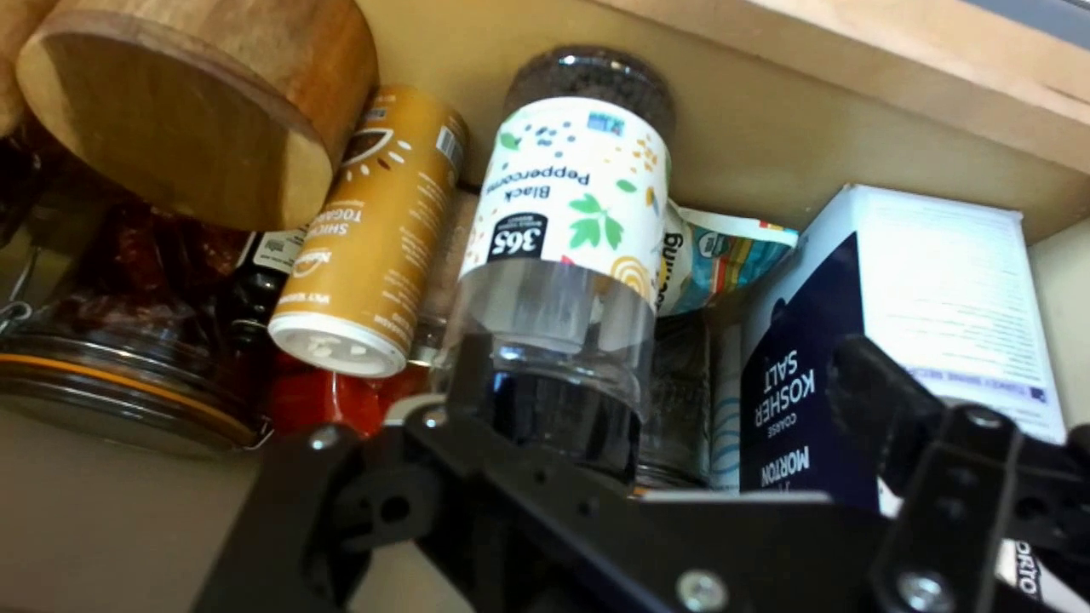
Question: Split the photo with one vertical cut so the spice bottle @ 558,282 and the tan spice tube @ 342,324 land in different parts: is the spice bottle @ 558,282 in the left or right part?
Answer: right

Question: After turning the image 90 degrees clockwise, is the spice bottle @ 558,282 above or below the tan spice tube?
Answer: below

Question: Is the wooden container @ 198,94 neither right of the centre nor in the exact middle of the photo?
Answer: yes

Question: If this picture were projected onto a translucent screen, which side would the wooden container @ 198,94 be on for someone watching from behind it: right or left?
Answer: right

